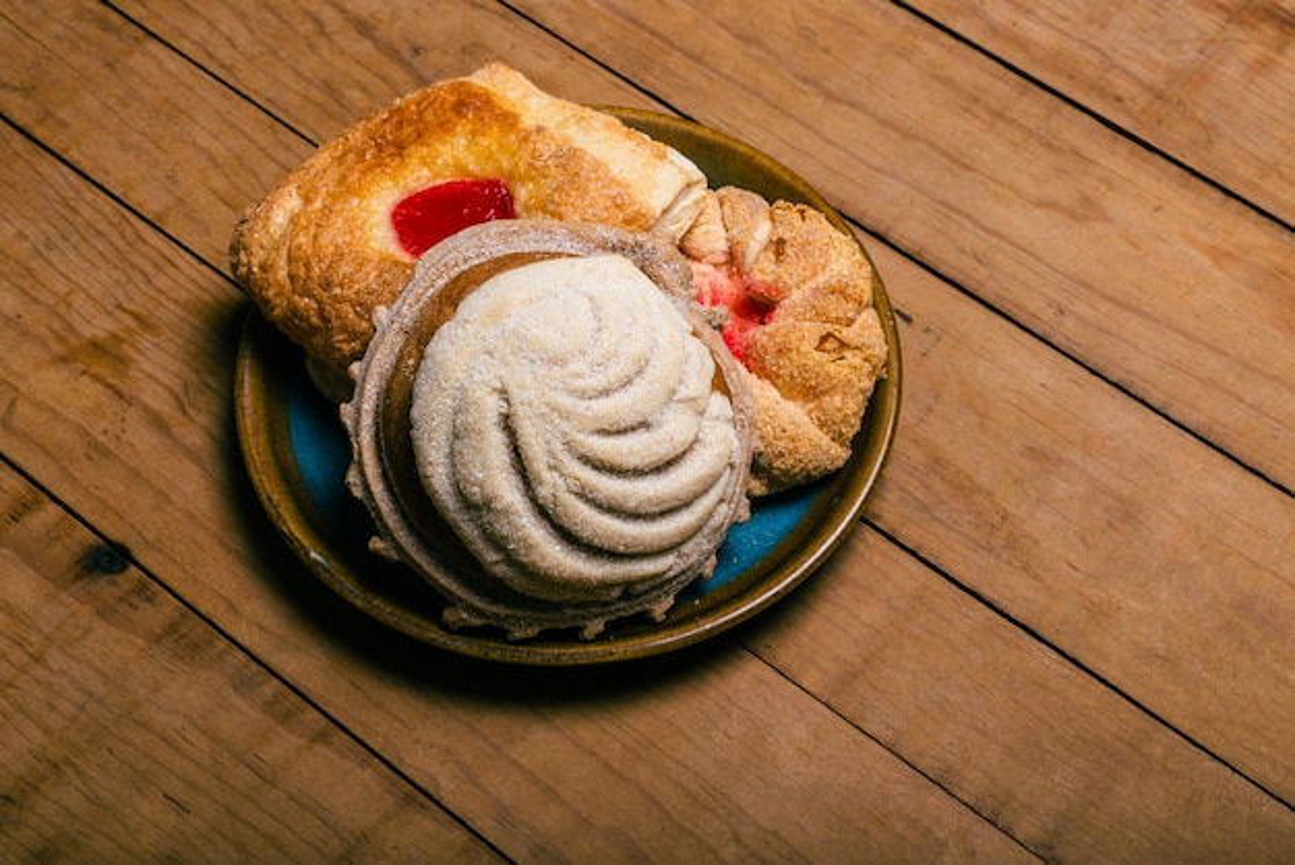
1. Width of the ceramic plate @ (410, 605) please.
19.5 cm
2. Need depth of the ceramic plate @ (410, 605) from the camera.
58.7 cm
